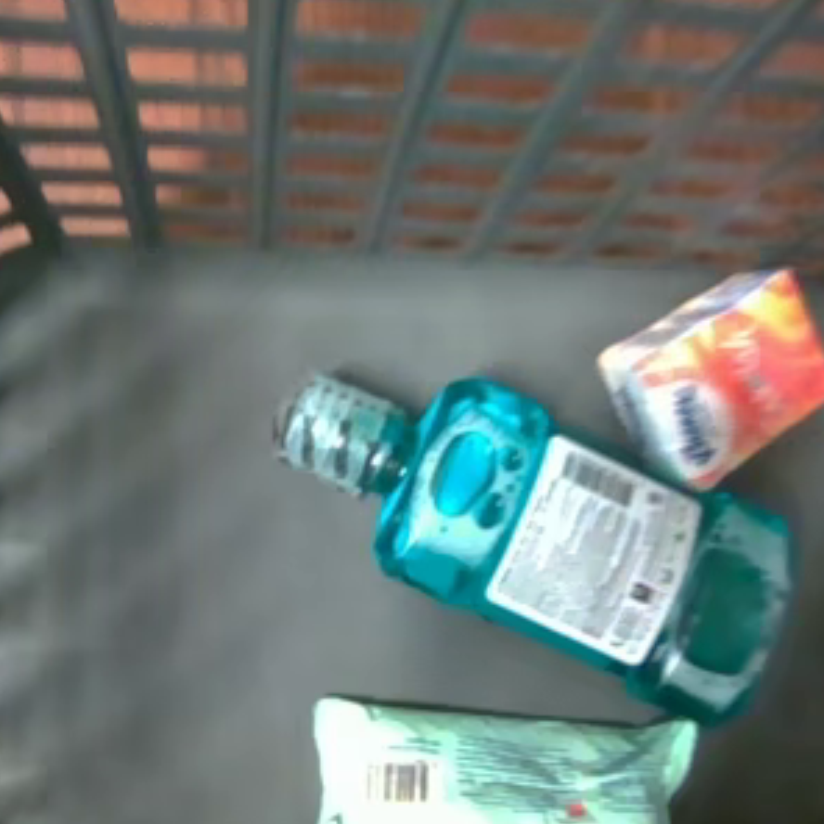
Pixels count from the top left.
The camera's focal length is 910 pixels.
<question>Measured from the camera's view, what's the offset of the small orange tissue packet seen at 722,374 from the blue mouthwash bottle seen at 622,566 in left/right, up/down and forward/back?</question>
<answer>right 1.5 inches, up 2.5 inches and forward 0.8 inches</answer>
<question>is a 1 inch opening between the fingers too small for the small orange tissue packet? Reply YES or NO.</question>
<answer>YES</answer>
